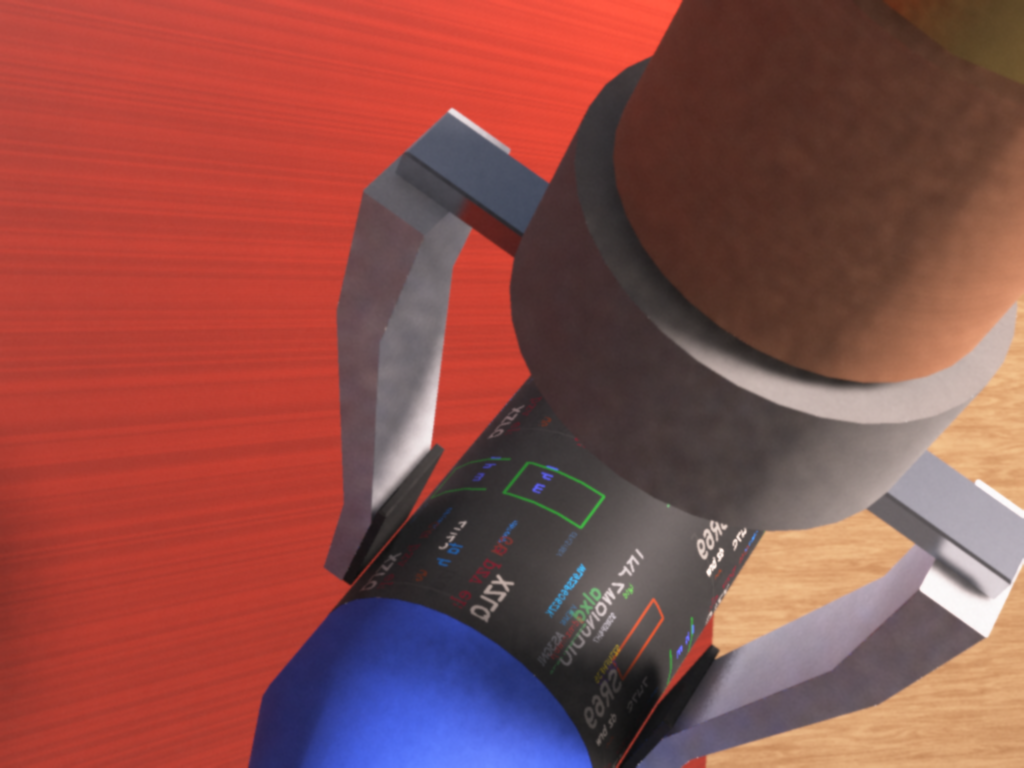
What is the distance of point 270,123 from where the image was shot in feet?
2.245

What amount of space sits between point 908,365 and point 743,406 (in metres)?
0.024

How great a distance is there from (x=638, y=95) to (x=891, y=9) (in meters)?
0.055

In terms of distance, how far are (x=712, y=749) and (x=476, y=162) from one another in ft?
0.407

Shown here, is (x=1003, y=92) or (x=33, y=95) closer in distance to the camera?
(x=1003, y=92)

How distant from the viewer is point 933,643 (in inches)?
11.14

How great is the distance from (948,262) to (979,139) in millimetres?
22

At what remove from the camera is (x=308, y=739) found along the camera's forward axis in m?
0.326

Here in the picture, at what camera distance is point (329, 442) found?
73.0 centimetres

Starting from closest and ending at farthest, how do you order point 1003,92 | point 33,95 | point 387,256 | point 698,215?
1. point 1003,92
2. point 698,215
3. point 387,256
4. point 33,95

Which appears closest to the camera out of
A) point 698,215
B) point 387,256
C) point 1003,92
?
point 1003,92

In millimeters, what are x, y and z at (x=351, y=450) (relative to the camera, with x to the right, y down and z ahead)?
(-31, 13, 337)

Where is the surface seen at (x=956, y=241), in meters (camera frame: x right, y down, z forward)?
(0.056, -0.018, 0.219)

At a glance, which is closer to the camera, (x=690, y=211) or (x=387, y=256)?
(x=690, y=211)

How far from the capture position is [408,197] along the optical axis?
0.951 feet

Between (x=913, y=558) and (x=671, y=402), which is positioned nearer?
(x=671, y=402)

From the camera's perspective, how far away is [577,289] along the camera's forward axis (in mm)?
252

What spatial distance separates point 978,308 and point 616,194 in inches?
2.12

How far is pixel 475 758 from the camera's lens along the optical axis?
1.055 feet

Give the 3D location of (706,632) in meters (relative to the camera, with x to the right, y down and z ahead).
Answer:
(0.117, 0.149, 1.048)

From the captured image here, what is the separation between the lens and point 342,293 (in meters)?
0.308

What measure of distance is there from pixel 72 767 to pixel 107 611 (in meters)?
0.056

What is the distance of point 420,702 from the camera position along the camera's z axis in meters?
0.323
